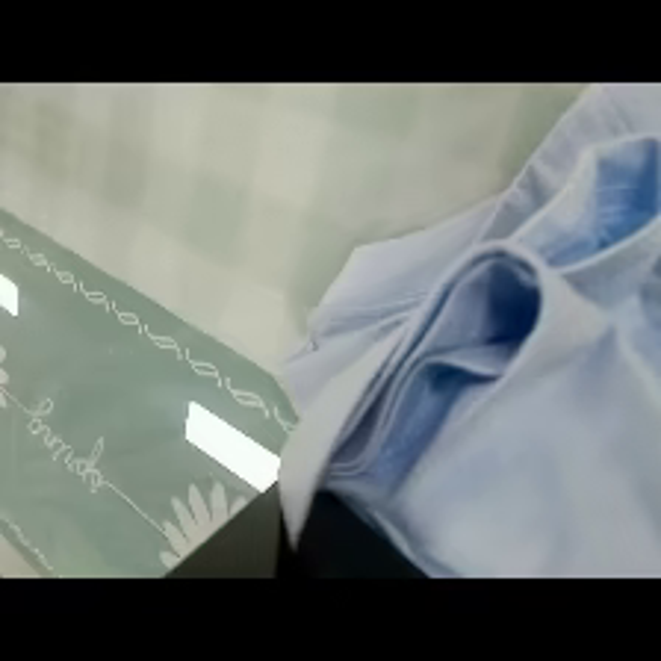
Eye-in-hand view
### Estimate how far the point at (125, 331) lies from the point at (125, 329) in the physical scene. [cm]
0.2cm.

### Estimate how far the point at (500, 146) lies from the point at (160, 432) in the physical scene. [cm]
27.5cm.

### Estimate how far the point at (101, 151) lies from the point at (154, 476) in the physical scene. [cm]
21.2cm.

### Does the camera see the point at (154, 476) from a shorter distance than the point at (202, 205)?
No.

### Let me know the depth of the point at (101, 151). [cm]
42.7cm.

### Please tell me the depth of the point at (160, 432) as seen from the camera. [cm]
44.0cm.

### ok so the point at (500, 146) and the point at (125, 331), which one is further away from the camera in this shot
The point at (125, 331).

### Camera-to-point at (125, 329) range, in cm?
44.7cm.

